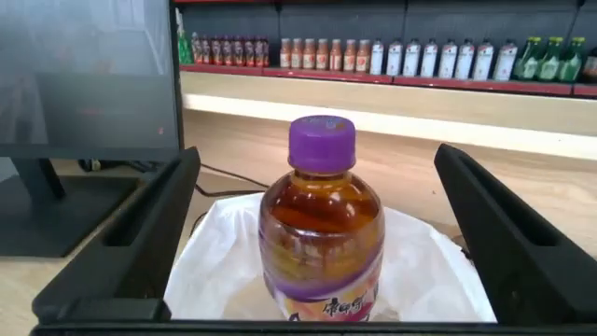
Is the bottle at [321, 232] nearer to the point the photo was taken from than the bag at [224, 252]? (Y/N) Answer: Y
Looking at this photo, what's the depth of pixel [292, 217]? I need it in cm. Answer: From where the picture was taken, pixel [292, 217] is about 13.6 cm away.
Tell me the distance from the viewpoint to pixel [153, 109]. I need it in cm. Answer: Pixel [153, 109] has a depth from the camera of 35.5 cm.
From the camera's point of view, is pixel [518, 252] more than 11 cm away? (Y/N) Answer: N
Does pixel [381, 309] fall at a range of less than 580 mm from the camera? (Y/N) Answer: Y
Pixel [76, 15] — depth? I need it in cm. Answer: From the lens, pixel [76, 15] is about 33.4 cm away.
